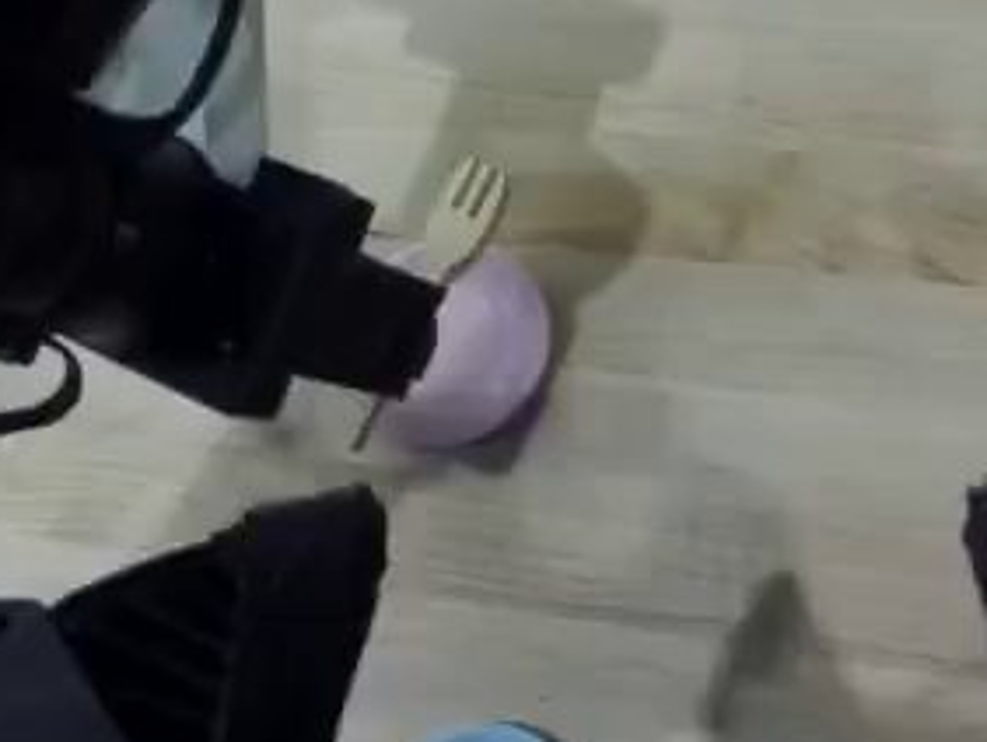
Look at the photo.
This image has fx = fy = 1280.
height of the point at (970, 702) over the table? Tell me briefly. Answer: Its height is 0.0cm.
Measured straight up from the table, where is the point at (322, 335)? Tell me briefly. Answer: It's 13.7cm up.
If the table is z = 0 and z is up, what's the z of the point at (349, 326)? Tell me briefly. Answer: It's 12.9cm up.
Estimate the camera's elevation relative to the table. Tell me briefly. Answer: It's 45.0cm up.
